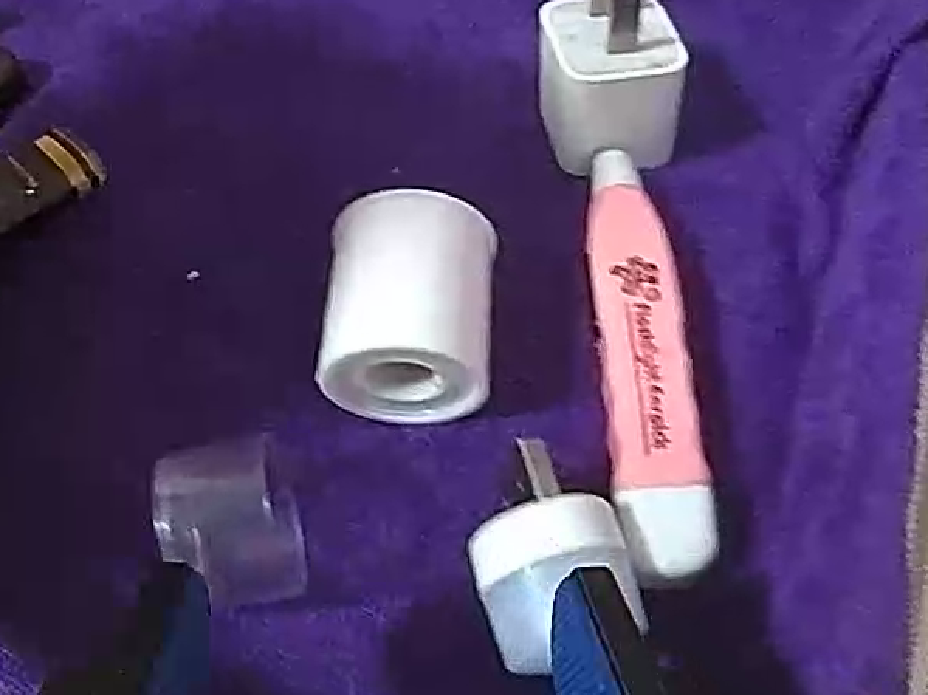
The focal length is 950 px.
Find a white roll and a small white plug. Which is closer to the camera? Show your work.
White roll: pixel (408, 290), depth ≈ 15.3 cm
Small white plug: pixel (614, 59), depth ≈ 17.6 cm
Compare the depths: 15.3 < 17.6
Closer to the camera: white roll
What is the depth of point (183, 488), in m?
0.141
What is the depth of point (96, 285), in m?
0.196
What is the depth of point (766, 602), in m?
0.133
